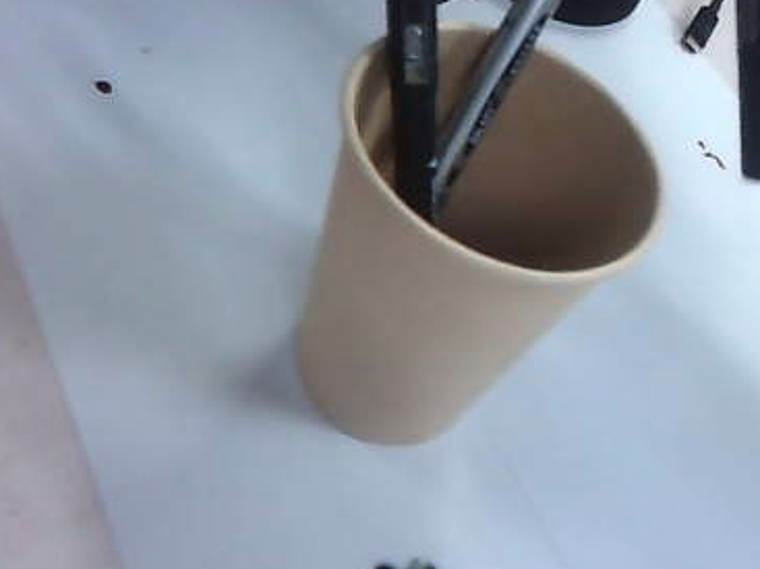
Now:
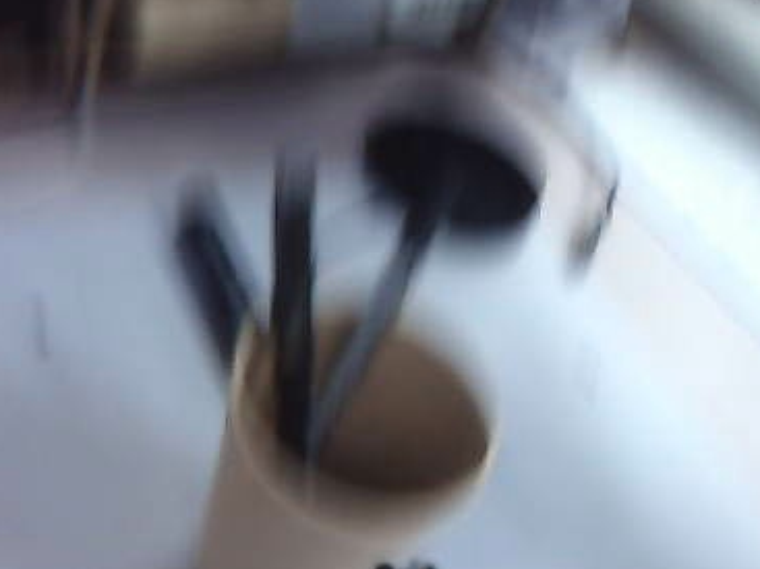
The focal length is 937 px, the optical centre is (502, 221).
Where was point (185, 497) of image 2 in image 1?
[282, 272]
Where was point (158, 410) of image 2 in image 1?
[243, 178]
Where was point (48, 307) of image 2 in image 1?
[109, 62]
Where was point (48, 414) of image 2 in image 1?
[120, 178]
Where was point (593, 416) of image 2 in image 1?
[725, 204]
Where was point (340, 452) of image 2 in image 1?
[461, 217]
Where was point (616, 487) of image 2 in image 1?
[755, 278]
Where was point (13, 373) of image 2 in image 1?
[75, 132]
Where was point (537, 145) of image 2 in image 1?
out of view
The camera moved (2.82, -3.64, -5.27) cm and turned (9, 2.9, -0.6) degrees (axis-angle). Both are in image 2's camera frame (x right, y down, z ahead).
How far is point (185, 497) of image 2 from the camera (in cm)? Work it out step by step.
Same point in image 1: (282, 272)
Lens distortion: small
With the camera's turn undone = (282, 272) rotated by (-9, -2.9, 0.6) degrees = (225, 421)
Shift in y = 421 − 497 = -76 px
Pixels from centre = 421 − 221 = 200 px
Depth = (focal length × move down − pixels from centre × move ahead) ÷ shift = (937 × (-3.64) − 200 × (-5.27)) ÷ (-76) = (-3410.68 − (-1054)) ÷ (-76) = -2356.68 ÷ (-76) = 31.0 cm
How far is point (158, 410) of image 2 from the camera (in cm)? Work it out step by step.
Same point in image 1: (243, 178)
Lens distortion: small
With the camera's turn undone = (243, 178) rotated by (-9, -2.9, 0.6) degrees = (189, 323)
Shift in y = 323 − 410 = -87 px
Pixels from centre = 323 − 221 = 102 px
Depth = (focal length × move down − pixels from centre × move ahead) ÷ shift = (937 × (-3.64) − 102 × (-5.27)) ÷ (-87) = (-3410.68 − (-537.54)) ÷ (-87) = -2873.14 ÷ (-87) = 33.0 cm
